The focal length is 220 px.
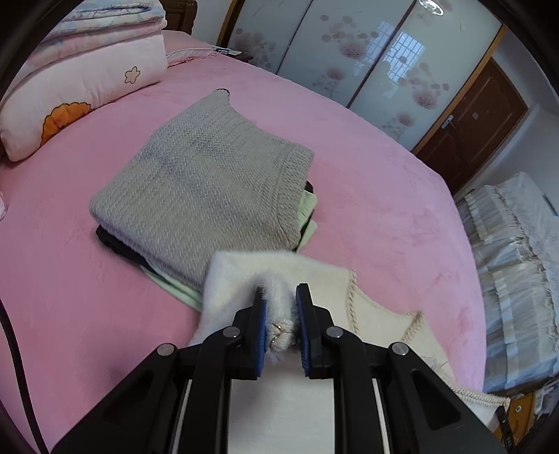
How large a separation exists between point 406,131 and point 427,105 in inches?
13.13

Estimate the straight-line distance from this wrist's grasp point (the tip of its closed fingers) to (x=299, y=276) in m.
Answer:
0.139

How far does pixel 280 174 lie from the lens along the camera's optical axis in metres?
0.318

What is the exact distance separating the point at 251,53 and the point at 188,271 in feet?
6.839

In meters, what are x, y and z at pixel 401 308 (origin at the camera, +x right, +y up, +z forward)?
(0.247, -0.142, 0.363)

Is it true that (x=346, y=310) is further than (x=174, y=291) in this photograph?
Yes

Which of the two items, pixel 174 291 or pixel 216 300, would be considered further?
pixel 174 291

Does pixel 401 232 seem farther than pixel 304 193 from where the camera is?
Yes

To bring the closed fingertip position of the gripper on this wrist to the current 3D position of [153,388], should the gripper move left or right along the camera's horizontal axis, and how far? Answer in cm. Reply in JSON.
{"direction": "left", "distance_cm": 3.7}

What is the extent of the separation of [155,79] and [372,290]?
0.914 m

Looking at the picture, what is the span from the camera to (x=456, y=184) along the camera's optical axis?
2.013 metres

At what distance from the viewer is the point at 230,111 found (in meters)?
0.334

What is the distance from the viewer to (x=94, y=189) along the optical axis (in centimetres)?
27.3

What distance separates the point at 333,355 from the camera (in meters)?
0.069

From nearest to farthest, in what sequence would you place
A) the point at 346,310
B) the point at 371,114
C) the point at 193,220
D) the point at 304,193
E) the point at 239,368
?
the point at 239,368, the point at 193,220, the point at 346,310, the point at 304,193, the point at 371,114

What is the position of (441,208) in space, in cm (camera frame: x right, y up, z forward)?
(74.1, 13.0, 76.3)

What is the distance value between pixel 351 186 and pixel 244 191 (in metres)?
0.355

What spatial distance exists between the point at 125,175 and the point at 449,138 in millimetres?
2845

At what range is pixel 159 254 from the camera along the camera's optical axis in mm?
213

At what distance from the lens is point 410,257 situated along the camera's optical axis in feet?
1.534

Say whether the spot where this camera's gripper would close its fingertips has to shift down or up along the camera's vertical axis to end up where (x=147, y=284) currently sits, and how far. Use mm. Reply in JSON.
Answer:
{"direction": "down", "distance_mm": 27}

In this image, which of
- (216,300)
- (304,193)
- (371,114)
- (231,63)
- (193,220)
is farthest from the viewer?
(371,114)

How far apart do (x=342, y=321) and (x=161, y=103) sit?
71.4cm

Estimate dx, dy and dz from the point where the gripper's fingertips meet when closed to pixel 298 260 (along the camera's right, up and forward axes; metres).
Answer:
(0.026, 0.006, 0.137)

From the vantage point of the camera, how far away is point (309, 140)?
613 mm

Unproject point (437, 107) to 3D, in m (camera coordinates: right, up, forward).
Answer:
(1.330, 1.084, 1.176)

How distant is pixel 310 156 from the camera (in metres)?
0.358
